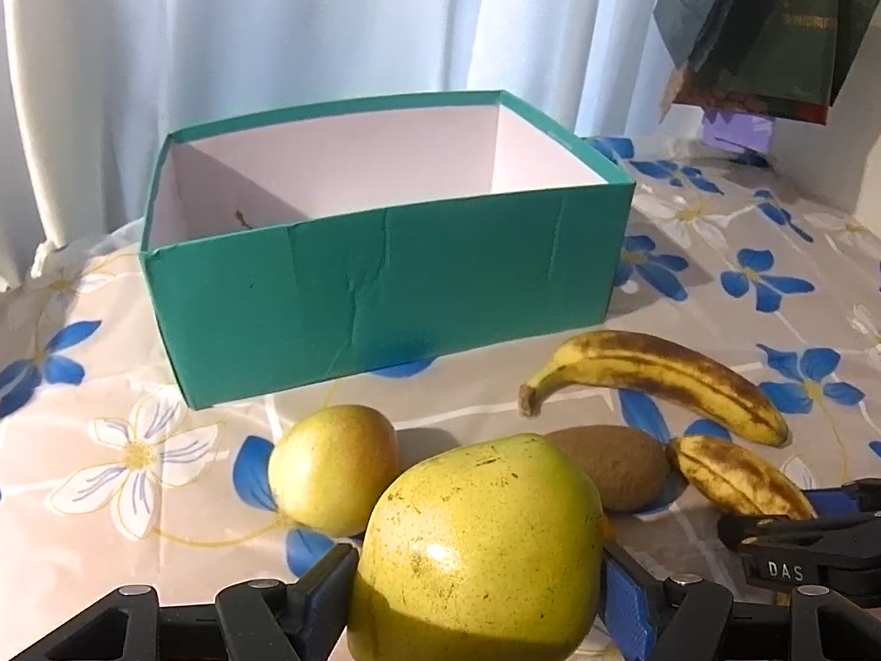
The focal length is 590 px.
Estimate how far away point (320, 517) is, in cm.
24.5
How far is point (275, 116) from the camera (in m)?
0.405
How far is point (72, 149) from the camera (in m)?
0.416
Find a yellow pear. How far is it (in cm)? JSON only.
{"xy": [476, 588], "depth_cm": 11.2}
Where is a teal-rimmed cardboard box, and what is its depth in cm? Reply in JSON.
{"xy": [336, 238], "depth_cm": 28.2}
